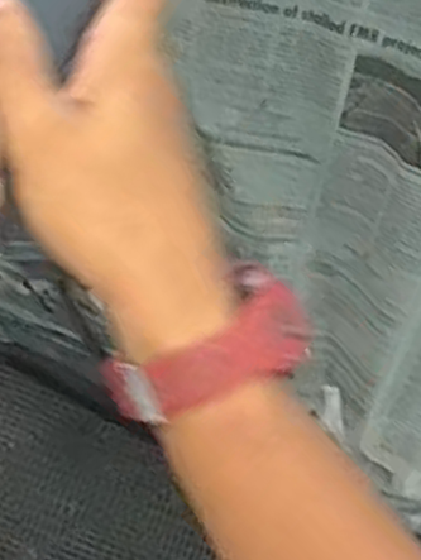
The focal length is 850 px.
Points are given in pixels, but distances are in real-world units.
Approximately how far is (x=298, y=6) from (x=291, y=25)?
1.3 centimetres

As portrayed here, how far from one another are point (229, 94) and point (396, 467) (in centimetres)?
34.2

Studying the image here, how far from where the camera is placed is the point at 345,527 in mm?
317

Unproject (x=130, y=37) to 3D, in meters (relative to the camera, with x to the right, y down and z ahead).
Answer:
(-0.029, -0.088, 0.305)

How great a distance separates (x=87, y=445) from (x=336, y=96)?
3.881 ft

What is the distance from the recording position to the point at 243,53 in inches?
21.67

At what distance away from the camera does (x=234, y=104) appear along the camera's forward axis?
57.4cm

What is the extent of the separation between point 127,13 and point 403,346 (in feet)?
1.32

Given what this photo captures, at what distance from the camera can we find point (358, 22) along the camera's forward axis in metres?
0.51

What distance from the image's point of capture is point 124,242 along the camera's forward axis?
0.30 metres

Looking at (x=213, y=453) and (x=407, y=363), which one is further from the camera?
(x=407, y=363)

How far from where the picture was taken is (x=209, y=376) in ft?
1.00

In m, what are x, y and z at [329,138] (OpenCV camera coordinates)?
(0.081, -0.097, 0.576)

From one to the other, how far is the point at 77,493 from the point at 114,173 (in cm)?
136.9

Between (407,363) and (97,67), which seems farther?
(407,363)

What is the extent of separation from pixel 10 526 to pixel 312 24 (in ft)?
4.17

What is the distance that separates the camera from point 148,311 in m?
0.30

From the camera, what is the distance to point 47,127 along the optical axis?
0.29m

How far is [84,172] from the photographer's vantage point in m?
0.29

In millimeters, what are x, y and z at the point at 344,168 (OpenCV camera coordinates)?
(93, -77, 586)
